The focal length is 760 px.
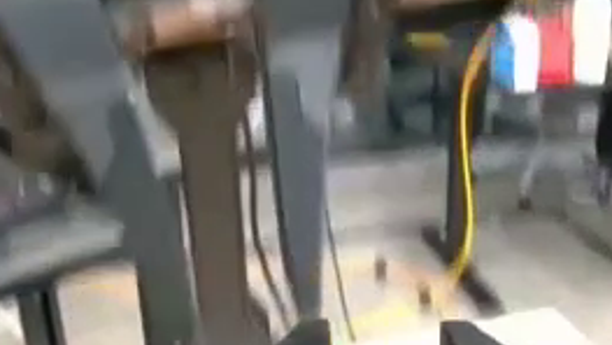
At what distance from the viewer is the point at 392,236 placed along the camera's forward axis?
3.190 m

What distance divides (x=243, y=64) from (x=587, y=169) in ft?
12.694

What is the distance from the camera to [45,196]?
3.527ft

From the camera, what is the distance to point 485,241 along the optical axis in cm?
311.4

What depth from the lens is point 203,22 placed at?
182 millimetres

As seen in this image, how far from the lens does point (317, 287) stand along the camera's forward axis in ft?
0.490

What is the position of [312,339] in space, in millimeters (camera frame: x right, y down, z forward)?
(1, 21, 96)

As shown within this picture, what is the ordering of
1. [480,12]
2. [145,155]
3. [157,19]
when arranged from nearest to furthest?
[145,155] < [157,19] < [480,12]

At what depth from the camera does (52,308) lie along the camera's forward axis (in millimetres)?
1614

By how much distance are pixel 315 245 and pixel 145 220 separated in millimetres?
34

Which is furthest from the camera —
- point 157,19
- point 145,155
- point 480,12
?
point 480,12

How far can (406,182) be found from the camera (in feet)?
12.411

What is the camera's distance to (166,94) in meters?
0.207

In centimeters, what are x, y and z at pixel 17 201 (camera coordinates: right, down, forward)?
(-40.0, 4.2, 105.6)

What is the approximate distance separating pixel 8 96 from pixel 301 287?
81mm

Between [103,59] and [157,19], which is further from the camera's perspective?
[157,19]

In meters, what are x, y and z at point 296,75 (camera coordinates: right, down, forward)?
(-0.002, -0.020, 0.160)

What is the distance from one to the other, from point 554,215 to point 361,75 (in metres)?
3.351

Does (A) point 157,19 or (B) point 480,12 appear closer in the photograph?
(A) point 157,19

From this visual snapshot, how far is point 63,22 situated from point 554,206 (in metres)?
3.487

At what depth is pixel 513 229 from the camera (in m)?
3.229

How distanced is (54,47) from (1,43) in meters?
0.012
